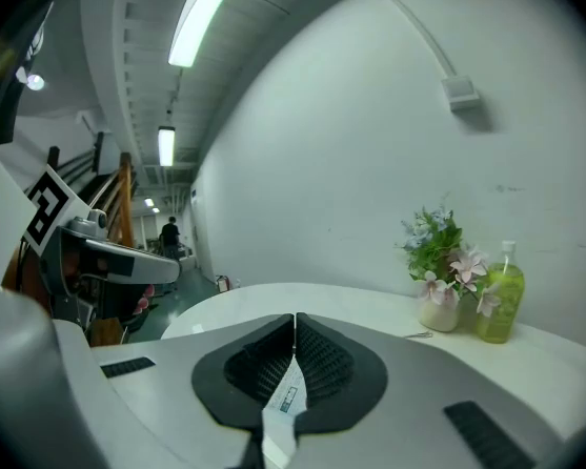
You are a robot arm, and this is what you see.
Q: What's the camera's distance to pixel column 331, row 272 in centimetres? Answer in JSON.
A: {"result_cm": 67}
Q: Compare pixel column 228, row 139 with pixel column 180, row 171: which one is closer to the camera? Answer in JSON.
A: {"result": "pixel column 228, row 139"}
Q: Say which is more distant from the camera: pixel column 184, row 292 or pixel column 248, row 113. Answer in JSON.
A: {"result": "pixel column 184, row 292"}
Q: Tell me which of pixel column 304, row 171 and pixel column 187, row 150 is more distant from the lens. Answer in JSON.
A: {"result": "pixel column 187, row 150"}
